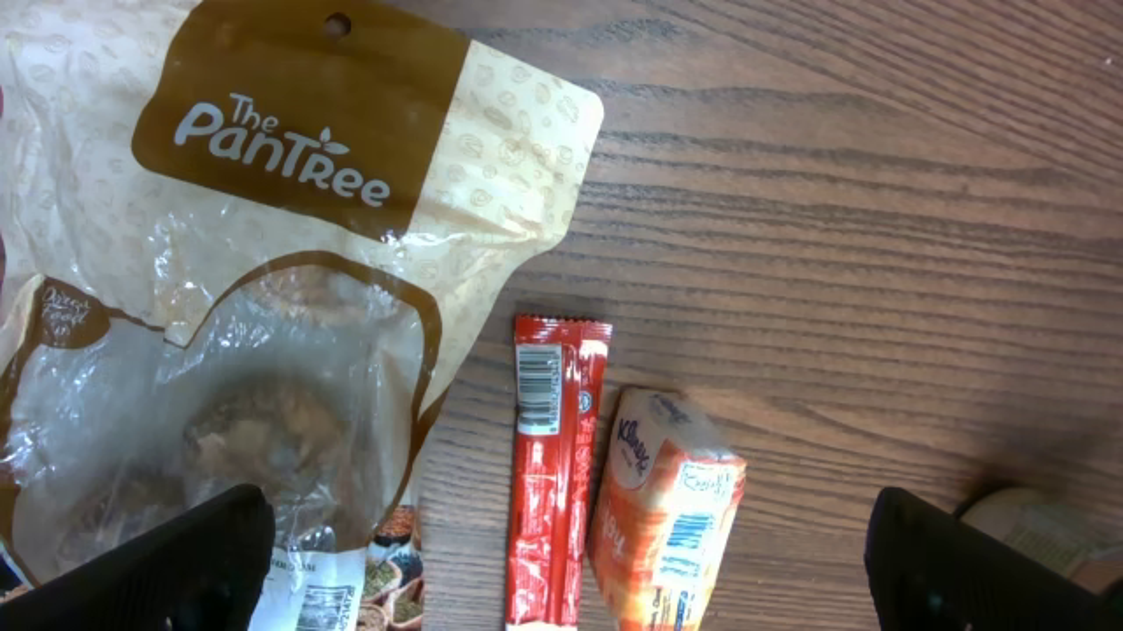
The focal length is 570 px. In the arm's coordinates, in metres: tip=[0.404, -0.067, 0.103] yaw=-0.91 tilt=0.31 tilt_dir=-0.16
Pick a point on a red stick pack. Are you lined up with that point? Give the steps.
Red stick pack: at (558, 344)
Going straight down, the gripper lands at: (488, 338)
Error right in the image ≈ 0.022 m
Error up in the image ≈ -0.001 m
Image right, in the arm's axes = (cos(yaw), sin(yaw)) = (cos(-0.91), sin(-0.91)) = (0.614, -0.790)
Image up, in the arm's axes = (-sin(yaw), cos(yaw)) = (0.790, 0.614)
Move = error right × image right + error up × image up = 0.022 × (0.614, -0.790) + (-0.001) × (0.790, 0.614) = (0.013, -0.018) m
Target = tip + move = (0.404, -0.067) + (0.013, -0.018) = (0.417, -0.085) m
Length of the move = √(0.013² + (-0.018)²) = 0.022 m
Lined up (within 0.02 m)? 0.022 ≥ 0.02, so no
